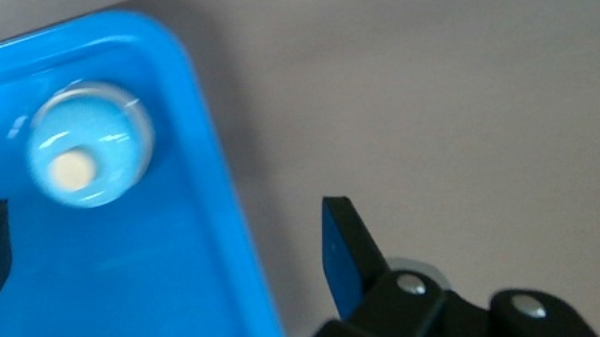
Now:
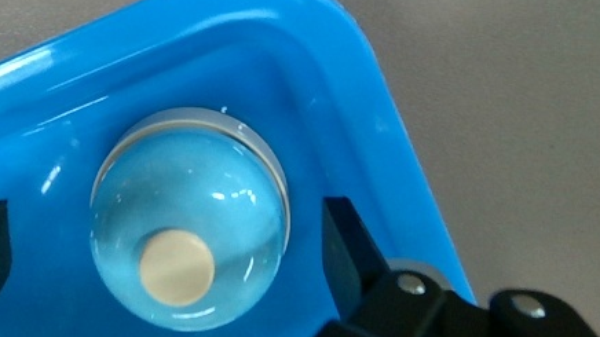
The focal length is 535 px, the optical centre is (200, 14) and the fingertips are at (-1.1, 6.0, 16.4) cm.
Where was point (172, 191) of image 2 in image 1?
[76, 132]
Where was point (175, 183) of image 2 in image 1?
[78, 127]
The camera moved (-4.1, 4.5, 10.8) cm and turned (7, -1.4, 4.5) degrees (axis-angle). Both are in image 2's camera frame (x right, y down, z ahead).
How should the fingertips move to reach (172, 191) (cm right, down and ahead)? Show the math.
Match in image 1: (76, 132)
Lens distortion: small
Corrected for the turn = (76, 132) rotated by (-7, 1.4, -4.5) degrees = (98, 211)
Disparity in x = 98 - 172 = -74 px
Pixels from centre = 98 - 200 = -102 px
Depth = (focal length * move right - pixels from centre * move ahead) / disparity = (535 * (-4.1) - (-102) * 10.8) / (-74) = (-2193.5 - (-1101.6)) / (-74) = -1091.9 / (-74) = 14.8 cm
Right of the camera = (x - centre x) * depth / focal length = (172 - 200) * 14.8 / 535 = -0.8 cm
Down from the camera = (y - centre y) * depth / focal length = (191 - 14) * 14.8 / 535 = 4.9 cm
Offset = (right, down, depth) - fingertips = (-0.8, 4.9, 14.8) - (-1.1, 6.0, 16.4) = (0.3, -1.1, -1.6) cm
Would the fingertips close on that exact spot? maybe
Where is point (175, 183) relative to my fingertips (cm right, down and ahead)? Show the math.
Match in image 1: (78, 127)
Lens distortion: small
Corrected for the turn = (78, 127) rotated by (-7, 1.4, -4.5) degrees = (100, 206)
Disparity in x = 100 - 175 = -75 px
Pixels from centre = 100 - 200 = -100 px
Depth = (focal length * move right - pixels from centre * move ahead) / disparity = (535 * (-4.1) - (-100) * 10.8) / (-75) = (-2193.5 - (-1080)) / (-75) = -1113.5 / (-75) = 14.8 cm
Right of the camera = (x - centre x) * depth / focal length = (175 - 200) * 14.8 / 535 = -0.7 cm
Down from the camera = (y - centre y) * depth / focal length = (183 - 14) * 14.8 / 535 = 4.7 cm
Offset = (right, down, depth) - fingertips = (-0.7, 4.7, 14.8) - (-1.1, 6.0, 16.4) = (0.4, -1.3, -1.6) cm
Would the fingertips close on that exact spot? maybe
